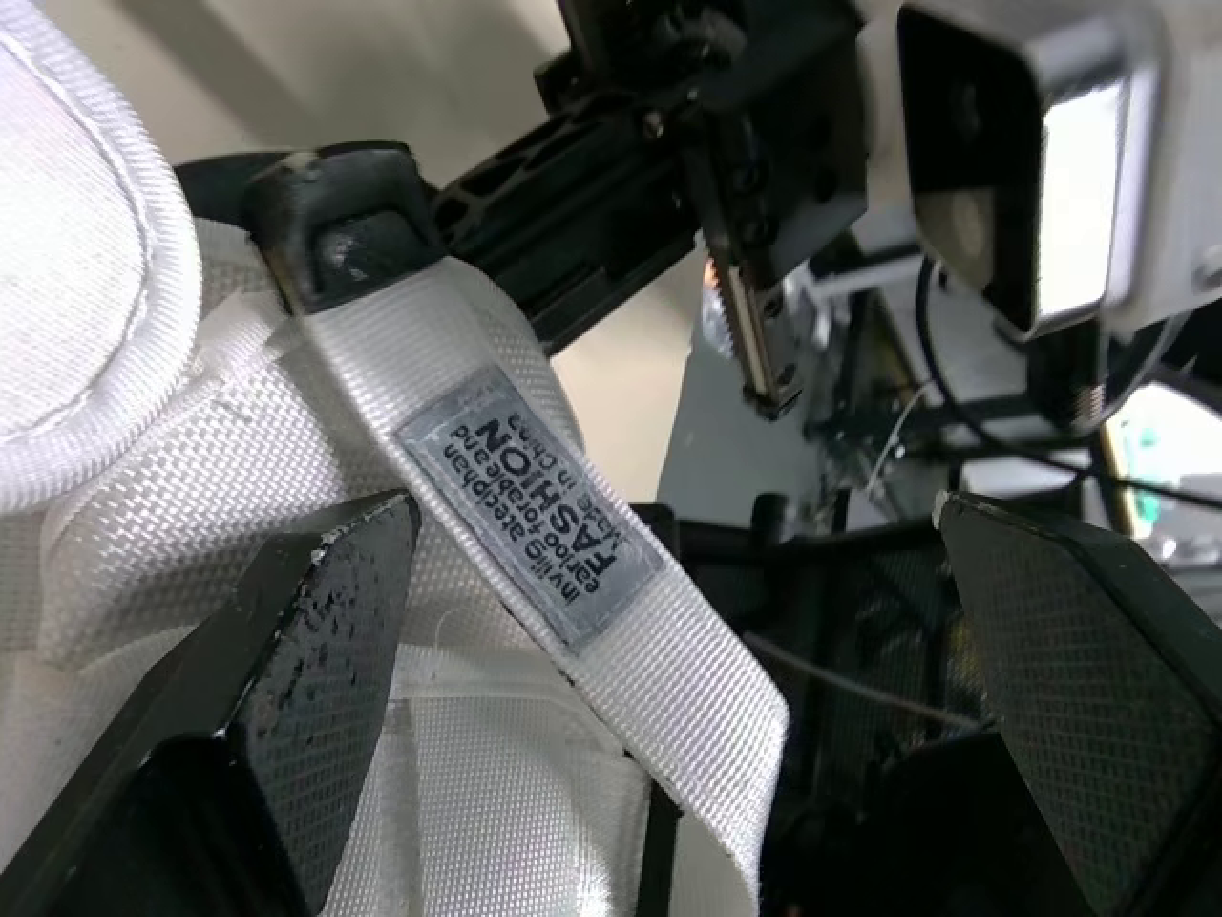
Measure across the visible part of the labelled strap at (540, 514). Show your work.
Physical size ~ 9.0 cm
Edge pixels: (385, 287), (761, 836)
Size in the image = sqrt((761 - 385)**2 + (836 - 287)**2) = 665 px
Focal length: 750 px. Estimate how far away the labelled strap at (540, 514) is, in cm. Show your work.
Depth = focal length * physical size / size in the image = 750 * 9.0 / 665 = 10.2 cm
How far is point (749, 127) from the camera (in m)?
0.121
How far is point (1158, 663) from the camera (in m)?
0.061
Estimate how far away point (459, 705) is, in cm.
10.7
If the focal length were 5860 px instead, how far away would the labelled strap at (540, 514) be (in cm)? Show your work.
Depth = focal length * physical size / size in the image = 5860 * 9.0 / 665 = 79.3 cm
